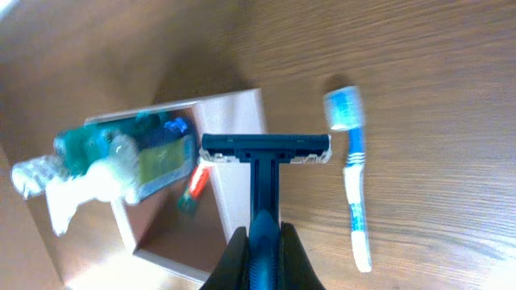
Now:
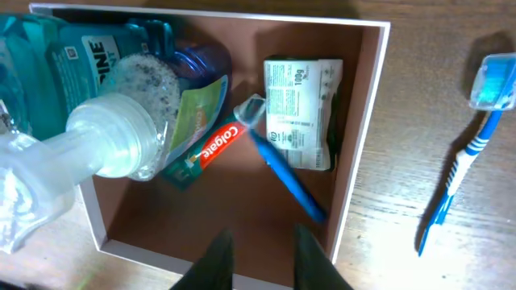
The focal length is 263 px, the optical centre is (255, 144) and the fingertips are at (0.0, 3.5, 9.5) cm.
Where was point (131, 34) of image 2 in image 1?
[134, 122]
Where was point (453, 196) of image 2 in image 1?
[360, 204]
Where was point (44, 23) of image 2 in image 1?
[86, 129]
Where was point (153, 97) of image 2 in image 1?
[125, 156]
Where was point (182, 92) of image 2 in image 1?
[141, 150]
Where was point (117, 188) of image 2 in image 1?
[143, 214]
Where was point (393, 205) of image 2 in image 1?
[324, 217]
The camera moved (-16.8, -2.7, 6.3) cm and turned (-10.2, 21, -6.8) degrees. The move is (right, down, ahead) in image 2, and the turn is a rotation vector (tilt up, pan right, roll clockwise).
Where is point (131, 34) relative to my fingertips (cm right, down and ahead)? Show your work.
Match in image 1: (134, 122)
Lens distortion: small
Corrected for the turn = (134, 122) rotated by (10.2, -21, 6.8) degrees = (-16, 32)
Shift in x = -16 − 131 = -147 px
Pixels from centre = -16 − 255 = -271 px
Depth = (focal length × move right − pixels from centre × move ahead) ÷ shift = (263 × (-16.8) − (-271) × 6.3) ÷ (-147) = (-4418.4 − (-1707.3)) ÷ (-147) = -2711.1 ÷ (-147) = 18.4 cm
Right of the camera ≈ -8.8 cm
Down from the camera ≈ -7.8 cm
From the fingertips = (right, down, depth) − fingertips = (-8.8, -7.8, 18.4) − (0.0, 3.5, 9.5) = (-8.8, -11.3, 8.9) cm
If I closed now, would that point be between the fingertips? no
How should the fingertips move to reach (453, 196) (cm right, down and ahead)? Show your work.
Match in image 1: (360, 204)
Lens distortion: small
Corrected for the turn = (360, 204) rotated by (10.2, -21, 6.8) degrees = (253, 159)
Shift in x = 253 − 453 = -200 px
Pixels from centre = 253 − 255 = -2 px
Depth = (focal length × move right − pixels from centre × move ahead) ÷ shift = (263 × (-16.8) − (-2) × 6.3) ÷ (-200) = (-4418.4 − (-12.6)) ÷ (-200) = -4405.8 ÷ (-200) = 22.0 cm
Right of the camera ≈ 16.8 cm
Down from the camera ≈ 4.5 cm
From the fingertips = (right, down, depth) − fingertips = (16.8, 4.5, 22.0) − (0.0, 3.5, 9.5) = (16.8, 1.0, 12.5) cm
If I closed now, would that point be between the fingertips? no
